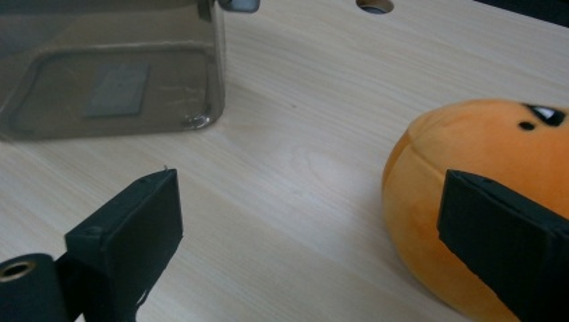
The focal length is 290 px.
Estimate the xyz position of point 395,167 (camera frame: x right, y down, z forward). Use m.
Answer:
(0.062, 0.004, 0.162)

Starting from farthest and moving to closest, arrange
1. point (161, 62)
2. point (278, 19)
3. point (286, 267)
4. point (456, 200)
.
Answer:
point (278, 19)
point (161, 62)
point (286, 267)
point (456, 200)

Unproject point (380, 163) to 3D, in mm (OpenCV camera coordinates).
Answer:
(81, 2, 244)

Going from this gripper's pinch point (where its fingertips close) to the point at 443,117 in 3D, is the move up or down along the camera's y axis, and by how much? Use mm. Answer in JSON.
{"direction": "up", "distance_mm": 28}

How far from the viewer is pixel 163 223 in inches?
3.13

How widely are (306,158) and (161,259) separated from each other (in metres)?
0.175

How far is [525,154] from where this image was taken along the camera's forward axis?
11.7 centimetres

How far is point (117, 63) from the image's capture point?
0.300 meters

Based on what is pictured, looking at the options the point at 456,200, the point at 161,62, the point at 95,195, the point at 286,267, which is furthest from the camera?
the point at 161,62

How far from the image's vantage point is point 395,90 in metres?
0.292

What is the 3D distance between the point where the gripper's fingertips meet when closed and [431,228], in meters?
0.066

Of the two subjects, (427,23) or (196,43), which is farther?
(427,23)

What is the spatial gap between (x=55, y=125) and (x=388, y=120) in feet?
0.978

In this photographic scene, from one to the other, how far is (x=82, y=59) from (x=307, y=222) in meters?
0.287

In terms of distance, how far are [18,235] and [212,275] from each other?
140 mm

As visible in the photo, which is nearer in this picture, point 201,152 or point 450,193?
point 450,193

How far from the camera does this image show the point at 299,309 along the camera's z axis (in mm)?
183

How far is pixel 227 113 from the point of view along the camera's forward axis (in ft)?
0.880

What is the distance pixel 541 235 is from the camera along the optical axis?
6.2 cm

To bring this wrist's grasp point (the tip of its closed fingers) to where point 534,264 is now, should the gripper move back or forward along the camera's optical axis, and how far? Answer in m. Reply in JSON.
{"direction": "back", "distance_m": 0.049}

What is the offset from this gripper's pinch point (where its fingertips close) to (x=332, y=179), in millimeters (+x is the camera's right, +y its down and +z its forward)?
(30, 8, 122)

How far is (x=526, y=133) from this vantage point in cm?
12.1

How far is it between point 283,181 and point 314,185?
25 millimetres

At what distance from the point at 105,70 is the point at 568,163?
35.6 centimetres

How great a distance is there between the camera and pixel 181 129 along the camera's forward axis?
0.254m

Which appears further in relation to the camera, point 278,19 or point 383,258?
point 278,19

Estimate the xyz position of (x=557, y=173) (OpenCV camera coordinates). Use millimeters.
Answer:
(105, 5, 111)
